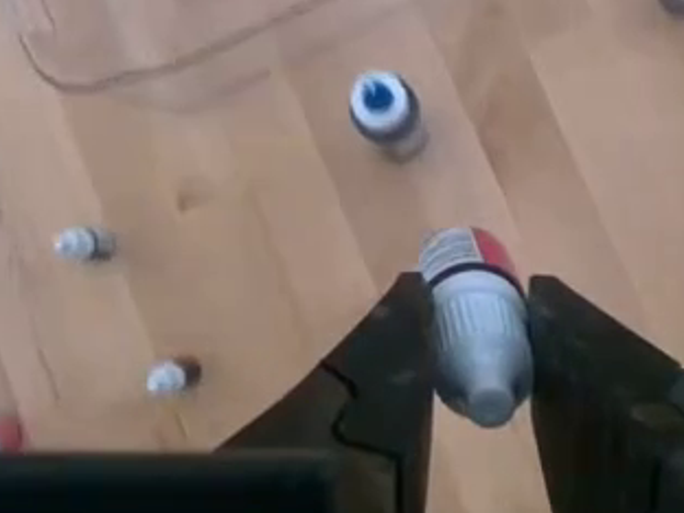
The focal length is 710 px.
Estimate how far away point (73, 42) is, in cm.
46.0
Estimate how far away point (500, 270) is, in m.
0.113
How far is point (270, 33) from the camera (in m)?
0.451
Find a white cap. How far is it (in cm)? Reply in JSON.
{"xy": [382, 104], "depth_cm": 35.4}
